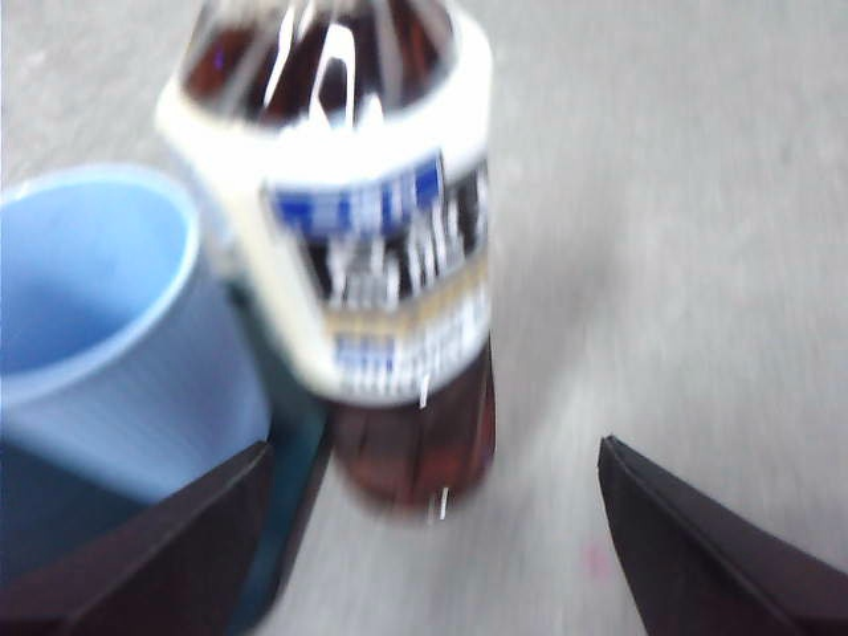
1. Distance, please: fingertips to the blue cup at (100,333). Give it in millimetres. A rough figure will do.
Straight-line range from the fingertips to the blue cup at (100,333): 163 millimeters.
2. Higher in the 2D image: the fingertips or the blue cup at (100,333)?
In the 2D image, the blue cup at (100,333) appears higher than the fingertips.
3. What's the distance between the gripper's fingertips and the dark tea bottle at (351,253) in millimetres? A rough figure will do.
The gap from the gripper tips to the dark tea bottle at (351,253) is around 47 millimeters.
